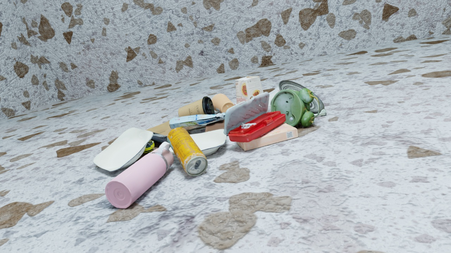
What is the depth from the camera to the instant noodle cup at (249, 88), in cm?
132.9
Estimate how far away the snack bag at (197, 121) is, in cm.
110.9
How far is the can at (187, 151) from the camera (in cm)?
79.5
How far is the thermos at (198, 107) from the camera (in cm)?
128.2
